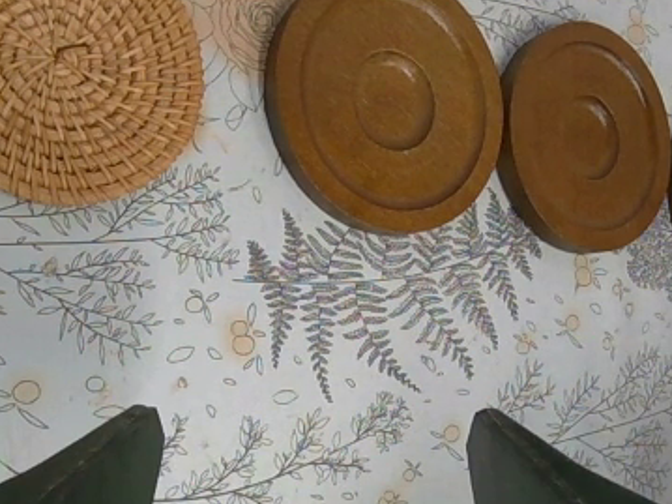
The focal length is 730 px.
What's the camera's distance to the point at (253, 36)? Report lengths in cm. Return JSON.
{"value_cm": 28.6}
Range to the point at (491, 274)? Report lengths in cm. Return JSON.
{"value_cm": 33.3}
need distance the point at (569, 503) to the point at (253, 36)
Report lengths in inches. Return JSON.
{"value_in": 9.2}
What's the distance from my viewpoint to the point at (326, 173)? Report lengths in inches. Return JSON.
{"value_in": 11.3}
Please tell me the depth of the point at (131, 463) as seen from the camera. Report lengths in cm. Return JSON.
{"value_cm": 12.6}
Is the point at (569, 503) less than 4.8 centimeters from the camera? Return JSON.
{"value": false}
